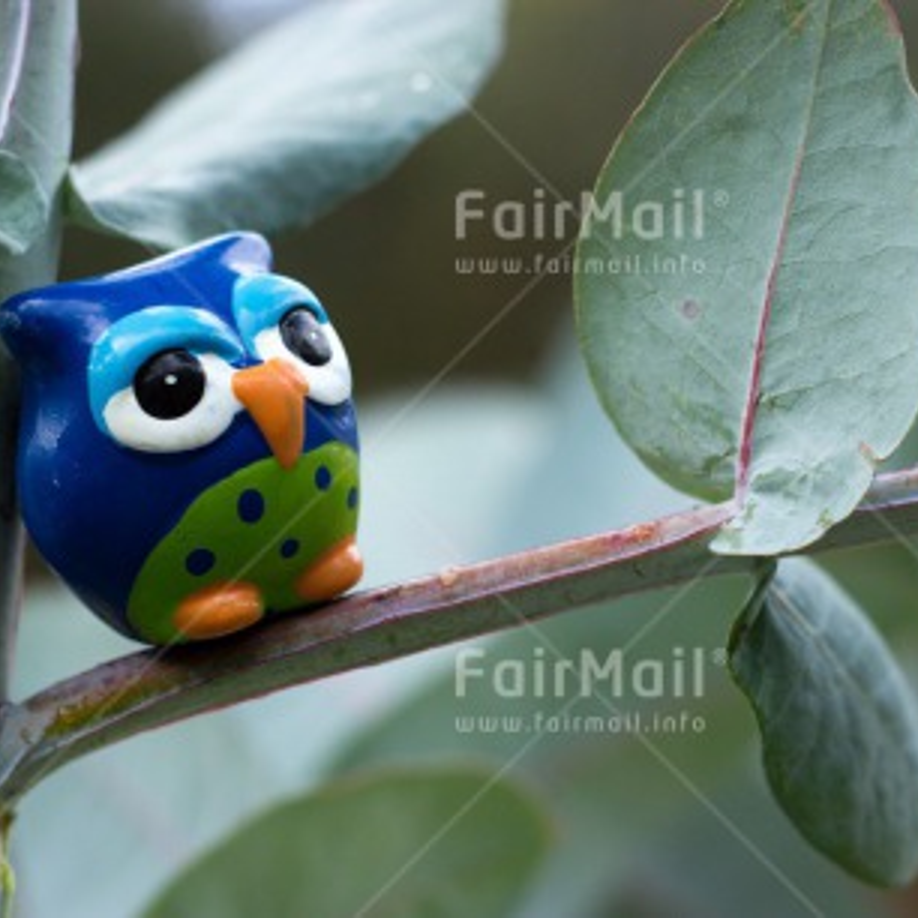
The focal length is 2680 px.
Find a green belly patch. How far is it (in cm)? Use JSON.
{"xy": [250, 535], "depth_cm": 21.5}
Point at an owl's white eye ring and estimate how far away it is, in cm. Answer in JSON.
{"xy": [172, 403], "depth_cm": 21.4}
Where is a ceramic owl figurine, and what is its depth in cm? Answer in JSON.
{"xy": [187, 442], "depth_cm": 21.4}
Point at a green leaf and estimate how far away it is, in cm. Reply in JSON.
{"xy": [835, 727], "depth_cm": 22.6}
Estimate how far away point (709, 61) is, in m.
0.21
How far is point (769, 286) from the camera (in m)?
0.21
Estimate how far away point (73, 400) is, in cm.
21.3
